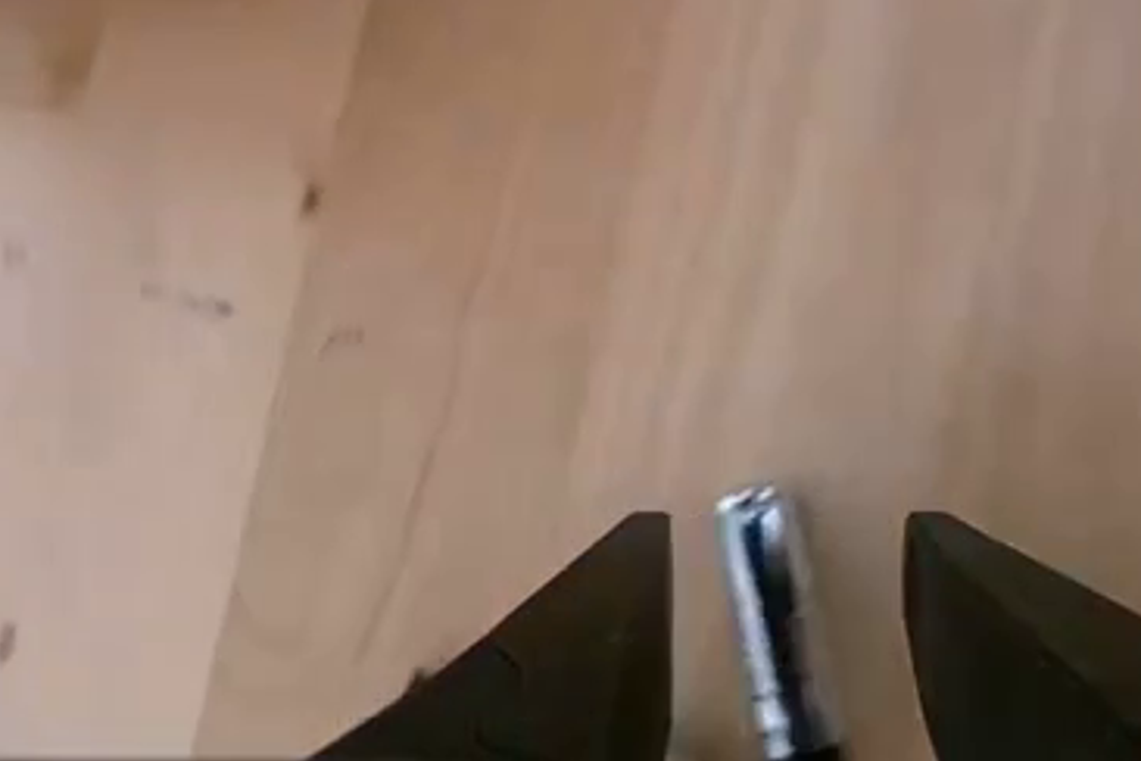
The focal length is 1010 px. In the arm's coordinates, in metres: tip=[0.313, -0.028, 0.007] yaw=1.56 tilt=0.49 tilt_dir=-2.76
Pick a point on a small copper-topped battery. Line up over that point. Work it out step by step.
Small copper-topped battery: pixel (768, 572)
Going straight down, the gripper lands at: (805, 557)
Gap right in the picture ≈ -0.005 m
Gap up in the picture ≈ -0.002 m
Picture right, in the arm's axes = (cos(yaw), sin(yaw)) = (cos(1.56), sin(1.56)) = (0.011, 1.000)
Picture up, in the arm's axes = (-sin(yaw), cos(yaw)) = (-1.000, 0.011)
Move = gap right × picture right + gap up × picture up = -0.005 × (0.011, 1.000) + (-0.002) × (-1.000, 0.011) = (0.002, -0.005) m
New position = tip + move = (0.313, -0.028) + (0.002, -0.005) = (0.315, -0.033) m
Length of the move = √(0.002² + (-0.005)²) = 0.005 m
Already lined up (within 0.02 m)? 0.005 < 0.02, so yes
